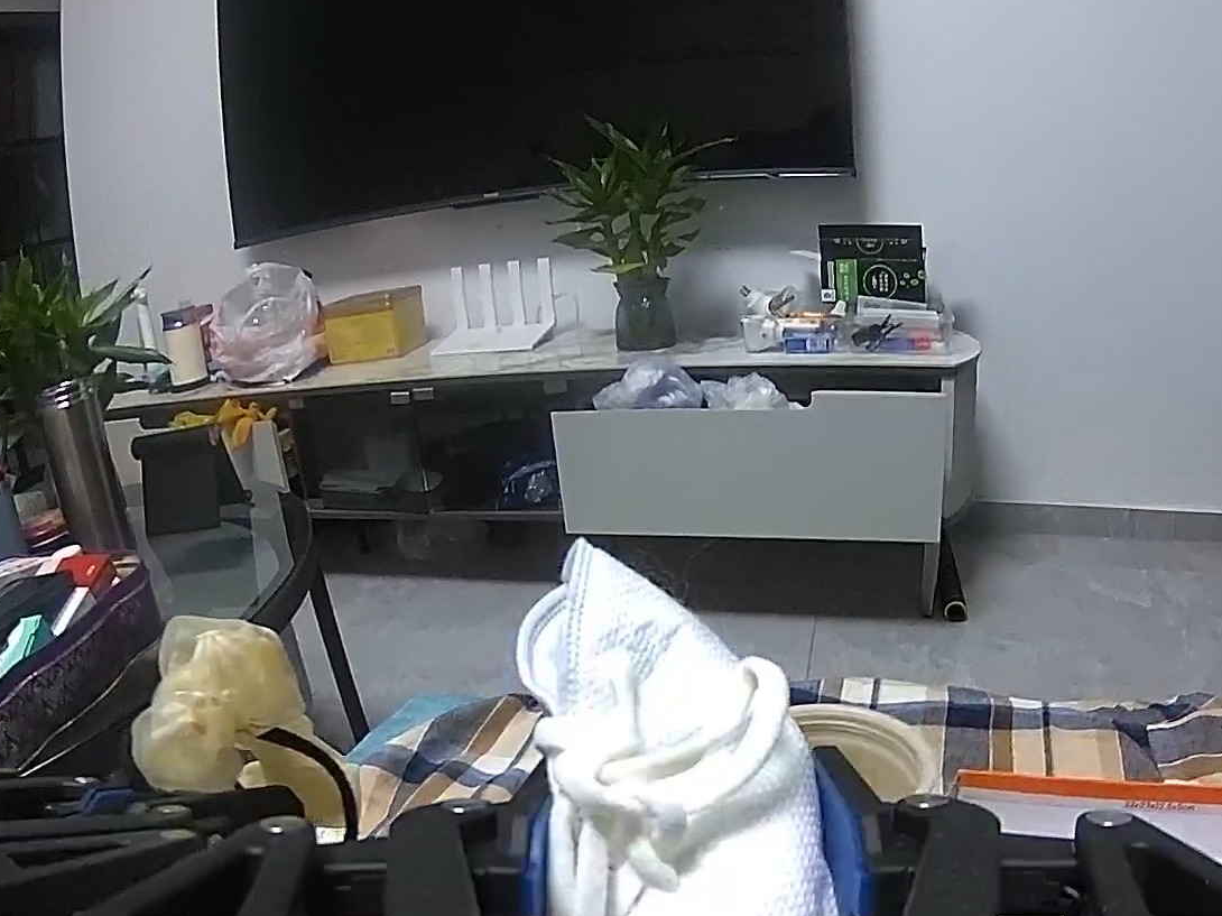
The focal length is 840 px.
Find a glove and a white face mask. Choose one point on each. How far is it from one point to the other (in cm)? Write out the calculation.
Glove: pixel (219, 713), depth: about 17.0 cm
White face mask: pixel (684, 769), depth: about 10.8 cm
Difference in the image plane: about 10.8 cm
Depth difference = 17.0 - 10.8 = 6.2 cm
Distance = sqrt(difference in the image plane^2 + depth difference^2) = sqrt(10.8^2 + 6.2^2) = 12.5 cm
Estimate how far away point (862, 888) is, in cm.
9.6
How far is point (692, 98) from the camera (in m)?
1.376
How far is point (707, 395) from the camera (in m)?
1.255
